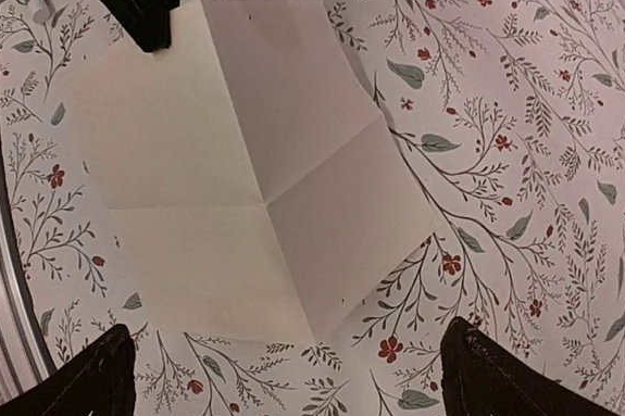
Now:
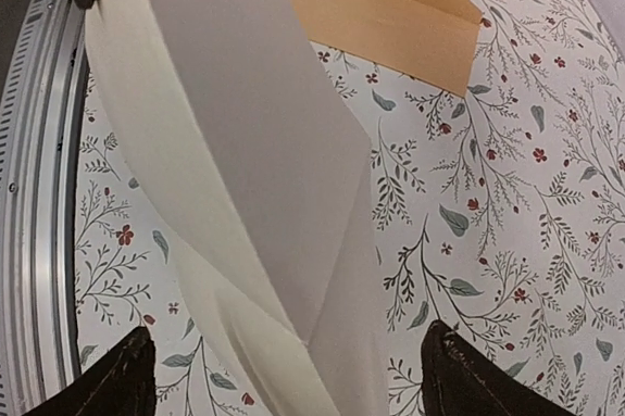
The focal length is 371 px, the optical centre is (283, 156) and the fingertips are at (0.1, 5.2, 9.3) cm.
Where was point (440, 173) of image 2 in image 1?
[379, 28]
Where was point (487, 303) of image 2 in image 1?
[469, 156]
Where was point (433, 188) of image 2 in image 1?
[374, 44]
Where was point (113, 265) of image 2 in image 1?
[50, 213]
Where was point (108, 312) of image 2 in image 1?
[56, 266]
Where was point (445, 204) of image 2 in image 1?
[392, 58]
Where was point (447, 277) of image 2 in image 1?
[415, 134]
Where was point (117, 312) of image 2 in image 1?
[65, 263]
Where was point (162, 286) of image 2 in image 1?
[103, 218]
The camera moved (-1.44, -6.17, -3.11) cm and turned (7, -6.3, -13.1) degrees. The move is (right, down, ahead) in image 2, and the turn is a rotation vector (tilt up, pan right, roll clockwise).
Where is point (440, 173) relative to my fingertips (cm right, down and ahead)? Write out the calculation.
In image 1: (379, 28)
Lens distortion: too large to triangulate
Depth ~ 31.8 cm
Right of the camera ~ 14.4 cm
Down from the camera ~ 1.5 cm
Offset = (right, down, depth) - fingertips = (14.4, 1.5, 31.8) - (0.1, 5.2, 9.3) = (14.3, -3.7, 22.5) cm
If I closed now, would that point be between the fingertips? no
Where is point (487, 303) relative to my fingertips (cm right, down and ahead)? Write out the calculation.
In image 1: (469, 156)
Lens distortion: too large to triangulate
Depth ~ 27.2 cm
Right of the camera ~ 17.8 cm
Down from the camera ~ 12.8 cm
Offset = (right, down, depth) - fingertips = (17.8, 12.8, 27.2) - (0.1, 5.2, 9.3) = (17.7, 7.6, 17.9) cm
If I closed now, would that point be between the fingertips? no
